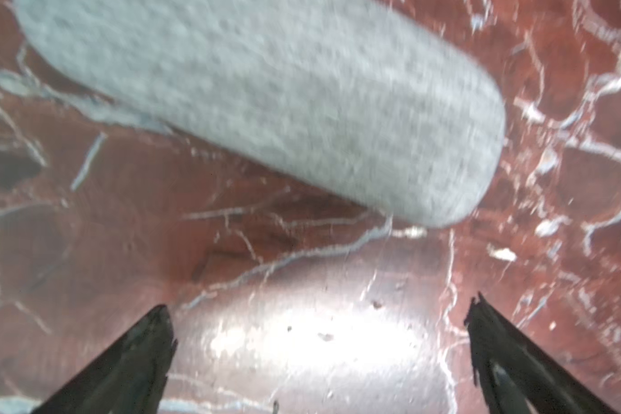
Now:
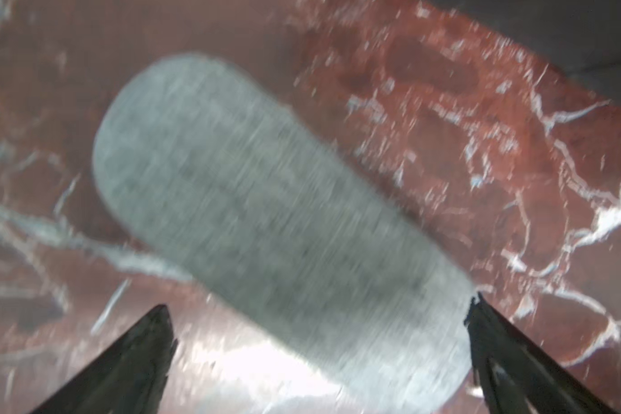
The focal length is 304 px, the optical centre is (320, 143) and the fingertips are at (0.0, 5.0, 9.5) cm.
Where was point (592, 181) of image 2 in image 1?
[612, 20]
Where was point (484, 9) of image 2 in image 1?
out of view
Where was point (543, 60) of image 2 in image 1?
out of view
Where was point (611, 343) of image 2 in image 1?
out of view
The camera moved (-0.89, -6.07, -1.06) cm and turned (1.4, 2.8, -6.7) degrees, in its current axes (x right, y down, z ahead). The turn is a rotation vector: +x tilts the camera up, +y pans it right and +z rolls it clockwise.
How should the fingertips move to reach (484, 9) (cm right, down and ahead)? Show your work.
Match in image 1: out of view, so can't triangulate
Estimated depth ≈ 13.9 cm
Right of the camera ≈ 7.5 cm
Down from the camera ≈ -5.8 cm
Offset = (right, down, depth) - fingertips = (7.5, -5.8, 13.9) - (0.0, 5.0, 9.5) = (7.5, -10.8, 4.4) cm
Between the fingers? no
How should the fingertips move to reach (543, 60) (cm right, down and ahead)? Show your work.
Match in image 1: out of view, so can't triangulate
Estimated depth ≈ 17.1 cm
Right of the camera ≈ 12.6 cm
Down from the camera ≈ -4.4 cm
Offset = (right, down, depth) - fingertips = (12.6, -4.4, 17.1) - (0.0, 5.0, 9.5) = (12.6, -9.4, 7.6) cm
Between the fingers? no
